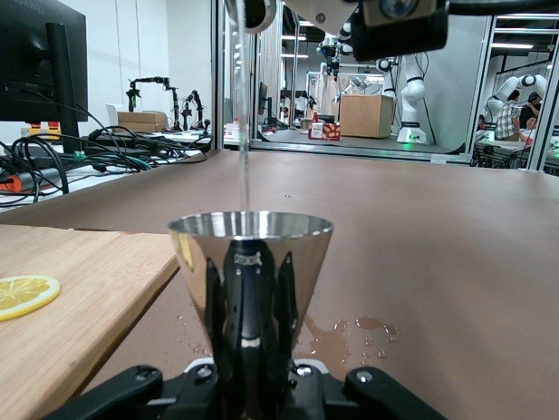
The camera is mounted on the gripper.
Prompt: How far from the camera would you say the spot at pixel (317,265) is (mm)?
Response: About 98 millimetres

Prompt: For this photo, is the spot at pixel (84,56) or the spot at pixel (463,311) closer to the camera?
Response: The spot at pixel (463,311)

Prompt: From the camera, how far is the spot at pixel (410,292) (mm)?
Response: About 308 millimetres

Prompt: Estimate the distance from the camera to the spot at pixel (458,363). Give it in mm.
Response: About 219 millimetres

